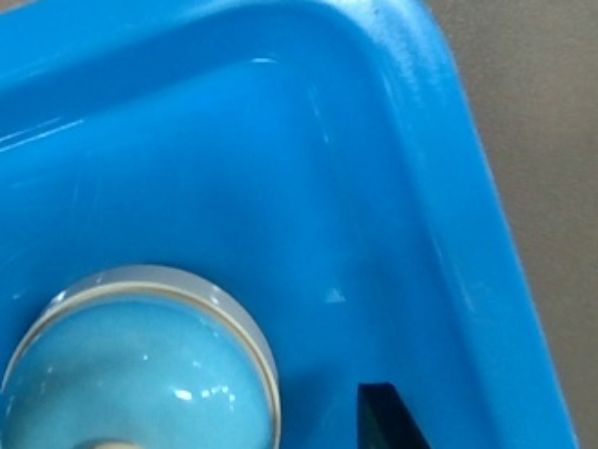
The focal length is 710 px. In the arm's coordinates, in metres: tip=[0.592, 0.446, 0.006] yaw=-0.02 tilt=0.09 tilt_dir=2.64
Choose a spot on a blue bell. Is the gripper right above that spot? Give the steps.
Blue bell: pixel (143, 411)
Going straight down, the gripper lands at: (149, 398)
Offset right in the image ≈ 0.003 m
Offset up in the image ≈ 0.011 m
Image right, in the arm's axes = (cos(yaw), sin(yaw)) = (cos(-0.02), sin(-0.02)) = (1.000, -0.020)
Image up, in the arm's axes = (-sin(yaw), cos(yaw)) = (0.020, 1.000)
Move = offset right * image right + offset up * image up = 0.003 * (1.000, -0.020) + 0.011 * (0.020, 1.000) = (0.003, 0.011) m
Target = tip + move = (0.592, 0.446) + (0.003, 0.011) = (0.595, 0.457) m
Length of the move = sqrt(0.003^2 + 0.011^2) = 0.011 m
Lined up (within 0.02 m)? 0.011 < 0.02, so yes
